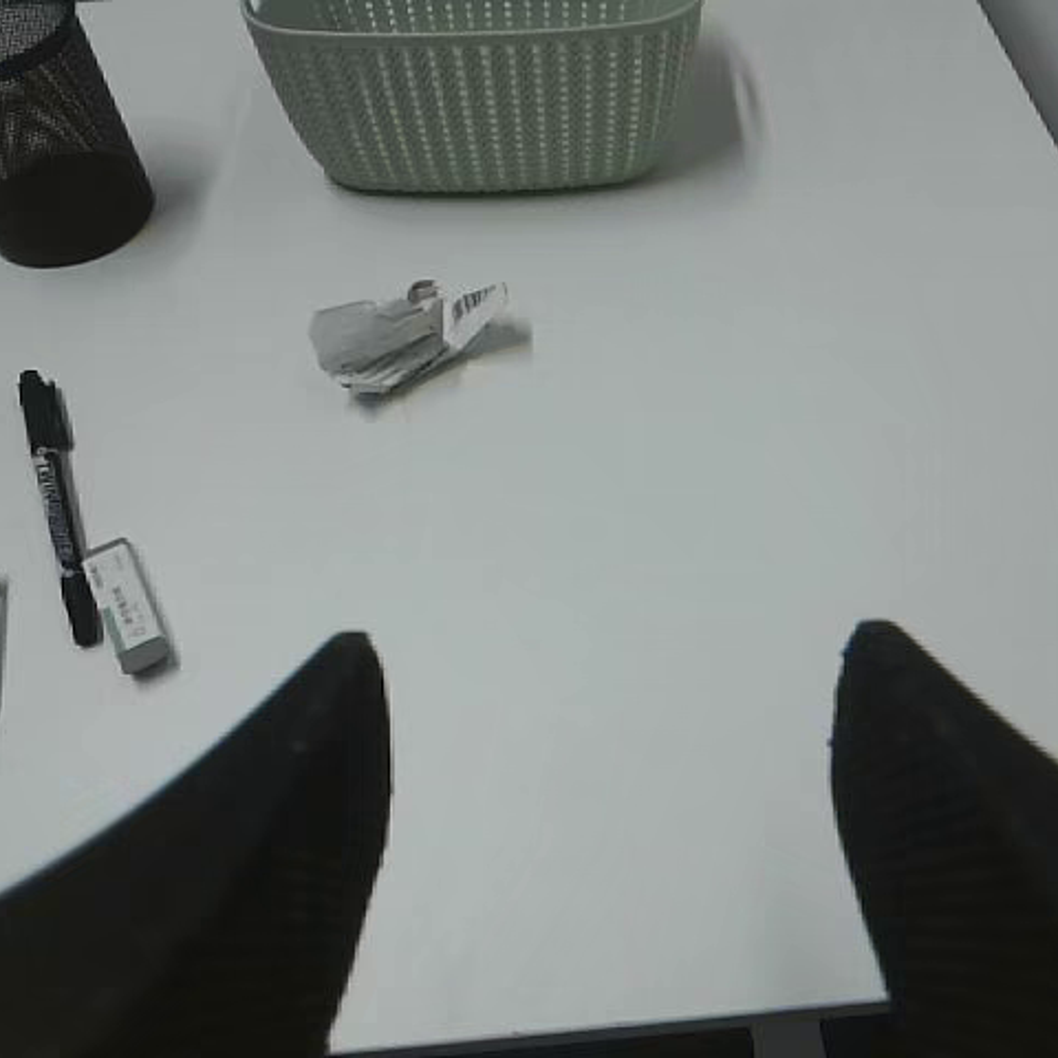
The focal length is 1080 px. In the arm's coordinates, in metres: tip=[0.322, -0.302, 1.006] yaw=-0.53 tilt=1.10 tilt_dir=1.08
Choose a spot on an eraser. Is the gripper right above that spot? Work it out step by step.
Eraser: at (128, 607)
Spot straight below the gripper: below the picture
Error right in the picture ≈ -0.171 m
Error up in the picture ≈ 0.143 m
Picture right, in the arm's axes = (cos(yaw), sin(yaw)) = (cos(-0.53), sin(-0.53)) = (0.863, -0.506)
Picture up, in the arm's axes = (-sin(yaw), cos(yaw)) = (0.506, 0.863)
Move = error right × picture right + error up × picture up = -0.171 × (0.863, -0.506) + 0.143 × (0.506, 0.863) = (-0.075, 0.210) m
Target = tip + move = (0.322, -0.302) + (-0.075, 0.210) = (0.247, -0.092) m
Distance to move = √((-0.075)² + 0.210²) = 0.223 m
Lined up (within 0.02 m)? 0.223 ≥ 0.02, so no
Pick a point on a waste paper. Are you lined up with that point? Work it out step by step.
Waste paper: at (406, 336)
Spot straight below the gripper: below the picture
Error right in the picture ≈ -0.088 m
Error up in the picture ≈ 0.258 m
Picture right, in the arm's axes = (cos(yaw), sin(yaw)) = (cos(-0.53), sin(-0.53)) = (0.863, -0.506)
Picture up, in the arm's axes = (-sin(yaw), cos(yaw)) = (0.506, 0.863)
Move = error right × picture right + error up × picture up = -0.088 × (0.863, -0.506) + 0.258 × (0.506, 0.863) = (0.055, 0.267) m
Target = tip + move = (0.322, -0.302) + (0.055, 0.267) = (0.377, -0.035) m
Distance to move = √(0.055² + 0.267²) = 0.273 m
Lined up (within 0.02 m)? 0.273 ≥ 0.02, so no
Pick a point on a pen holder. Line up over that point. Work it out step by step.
Pen holder: at (29, 133)
Spot straight below the gripper: below the picture
Error right in the picture ≈ -0.233 m
Error up in the picture ≈ 0.327 m
Picture right, in the arm's axes = (cos(yaw), sin(yaw)) = (cos(-0.53), sin(-0.53)) = (0.863, -0.506)
Picture up, in the arm's axes = (-sin(yaw), cos(yaw)) = (0.506, 0.863)
Move = error right × picture right + error up × picture up = -0.233 × (0.863, -0.506) + 0.327 × (0.506, 0.863) = (-0.036, 0.400) m
Target = tip + move = (0.322, -0.302) + (-0.036, 0.400) = (0.286, 0.098) m
Distance to move = √((-0.036)² + 0.400²) = 0.402 m
Lined up before the move (within 0.02 m)? 0.402 ≥ 0.02, so no
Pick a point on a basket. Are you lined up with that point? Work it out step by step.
Basket: at (472, 91)
Spot straight below the gripper: below the picture
Error right in the picture ≈ -0.061 m
Error up in the picture ≈ 0.347 m
Picture right, in the arm's axes = (cos(yaw), sin(yaw)) = (cos(-0.53), sin(-0.53)) = (0.863, -0.506)
Picture up, in the arm's axes = (-sin(yaw), cos(yaw)) = (0.506, 0.863)
Move = error right × picture right + error up × picture up = -0.061 × (0.863, -0.506) + 0.347 × (0.506, 0.863) = (0.123, 0.330) m
Target = tip + move = (0.322, -0.302) + (0.123, 0.330) = (0.445, 0.028) m
Distance to move = √(0.123² + 0.330²) = 0.352 m
Lined up (within 0.02 m)? 0.352 ≥ 0.02, so no
